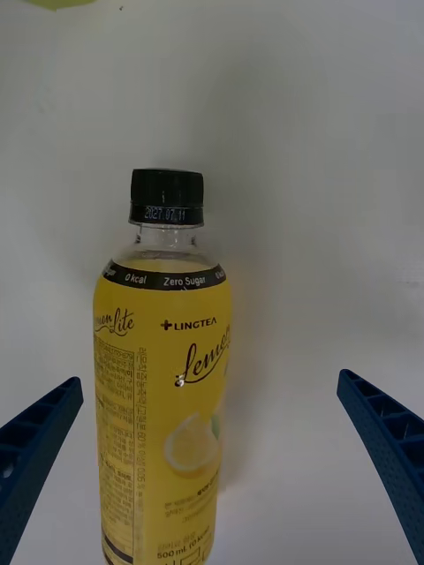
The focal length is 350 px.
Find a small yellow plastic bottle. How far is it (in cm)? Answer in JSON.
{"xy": [164, 397], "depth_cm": 14.0}
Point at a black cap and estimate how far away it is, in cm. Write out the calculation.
Location: (167, 197)
Edges: (130, 199), (202, 199)
Apparent size = 202 − 130 = 72 px
Real size ≈ 3.0 cm
Depth = focal length × real size ÷ apparent size = 350 × 3.0 ÷ 72 = 14.6 cm
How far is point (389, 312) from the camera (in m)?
0.158
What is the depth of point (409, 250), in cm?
15.0
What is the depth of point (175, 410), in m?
0.143
